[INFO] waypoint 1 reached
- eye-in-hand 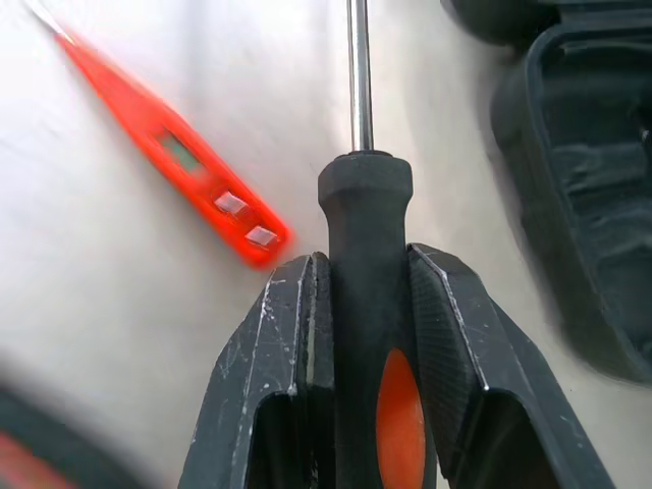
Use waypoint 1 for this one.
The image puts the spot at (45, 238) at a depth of 0.098 m.
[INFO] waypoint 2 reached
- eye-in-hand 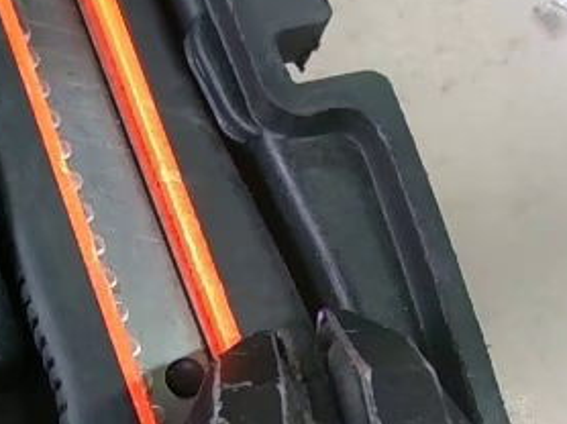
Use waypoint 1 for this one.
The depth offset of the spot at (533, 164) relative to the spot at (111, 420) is 0.036 m.
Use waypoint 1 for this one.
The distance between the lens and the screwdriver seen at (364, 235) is 0.087 m.
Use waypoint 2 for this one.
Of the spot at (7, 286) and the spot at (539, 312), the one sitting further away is the spot at (539, 312).
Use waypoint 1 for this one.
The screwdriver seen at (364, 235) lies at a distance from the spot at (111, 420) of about 0.073 m.
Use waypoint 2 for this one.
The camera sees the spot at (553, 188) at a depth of 0.135 m.
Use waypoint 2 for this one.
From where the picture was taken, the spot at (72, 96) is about 0.108 m away.
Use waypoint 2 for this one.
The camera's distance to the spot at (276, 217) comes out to 0.108 m.
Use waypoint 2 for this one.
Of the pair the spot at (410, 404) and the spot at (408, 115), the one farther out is the spot at (408, 115).
